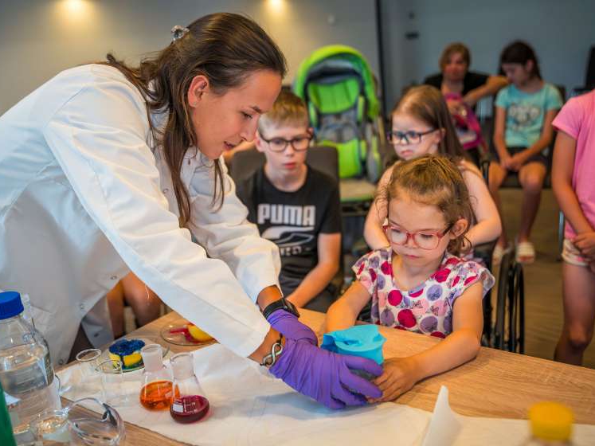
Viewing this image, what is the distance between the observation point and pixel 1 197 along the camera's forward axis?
3.84 feet

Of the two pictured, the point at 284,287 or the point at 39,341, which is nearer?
the point at 39,341

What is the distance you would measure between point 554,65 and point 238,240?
18.3ft

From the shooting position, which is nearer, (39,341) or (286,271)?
(39,341)

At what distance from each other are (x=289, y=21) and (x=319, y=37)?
0.39m

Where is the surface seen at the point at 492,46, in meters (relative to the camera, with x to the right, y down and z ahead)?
(2.09, -1.89, 6.16)

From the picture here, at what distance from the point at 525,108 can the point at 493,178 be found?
69 centimetres

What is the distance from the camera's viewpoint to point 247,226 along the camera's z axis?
4.78 ft

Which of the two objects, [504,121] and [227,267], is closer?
[227,267]

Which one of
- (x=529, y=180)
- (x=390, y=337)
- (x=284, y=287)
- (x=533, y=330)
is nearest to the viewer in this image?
(x=390, y=337)

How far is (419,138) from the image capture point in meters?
2.08

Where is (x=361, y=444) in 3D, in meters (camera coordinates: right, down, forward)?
(0.10, 0.36, 0.92)

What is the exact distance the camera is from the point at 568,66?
5.89 meters

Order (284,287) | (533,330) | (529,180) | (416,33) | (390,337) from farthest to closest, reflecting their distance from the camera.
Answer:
(416,33) → (529,180) → (533,330) → (284,287) → (390,337)

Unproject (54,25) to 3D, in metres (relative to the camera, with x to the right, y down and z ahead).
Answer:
(-2.39, -1.95, 5.58)

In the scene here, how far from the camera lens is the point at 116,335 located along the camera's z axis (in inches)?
82.9

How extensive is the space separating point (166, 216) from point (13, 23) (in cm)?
529

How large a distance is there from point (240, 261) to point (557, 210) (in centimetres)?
376

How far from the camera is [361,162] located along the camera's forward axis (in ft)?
11.7

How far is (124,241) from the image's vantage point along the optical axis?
0.95m

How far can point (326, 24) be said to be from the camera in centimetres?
653

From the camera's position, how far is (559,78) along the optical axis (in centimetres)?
596

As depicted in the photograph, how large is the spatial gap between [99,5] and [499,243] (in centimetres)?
466
